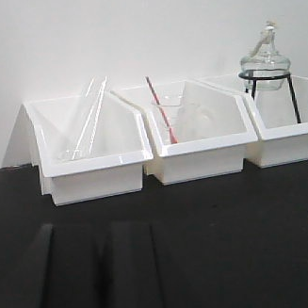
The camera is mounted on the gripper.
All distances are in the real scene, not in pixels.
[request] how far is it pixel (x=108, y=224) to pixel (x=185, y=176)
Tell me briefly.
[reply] Roughly 0.161 meters.
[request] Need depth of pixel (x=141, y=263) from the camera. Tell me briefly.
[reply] About 0.097 meters.
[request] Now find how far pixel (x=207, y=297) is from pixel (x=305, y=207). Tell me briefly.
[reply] 0.223 meters
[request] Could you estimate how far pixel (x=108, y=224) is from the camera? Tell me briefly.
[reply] Estimated at 0.583 meters.
